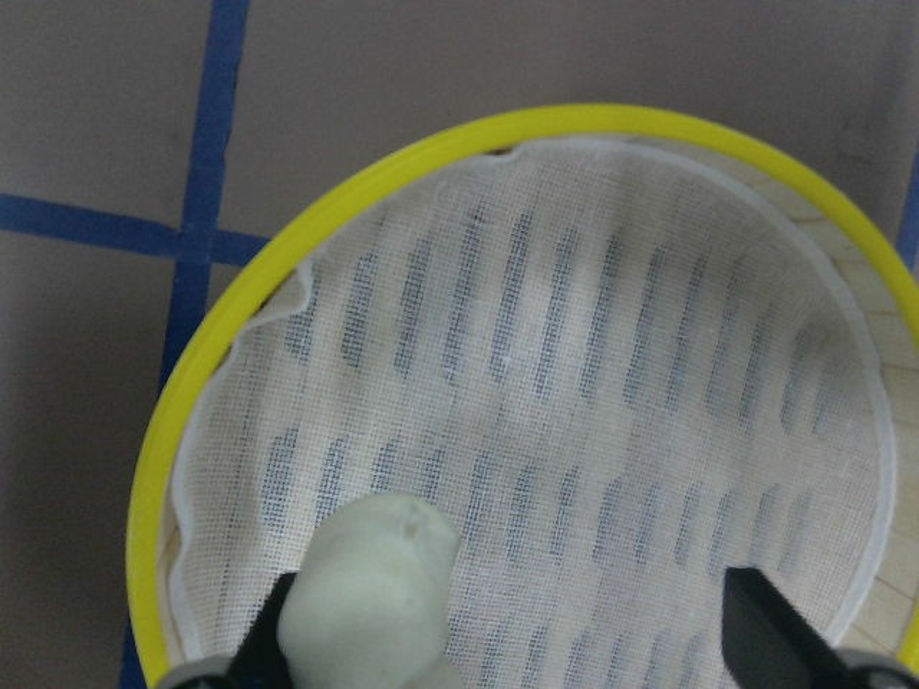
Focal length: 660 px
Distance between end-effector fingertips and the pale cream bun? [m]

Roughly 0.050 m

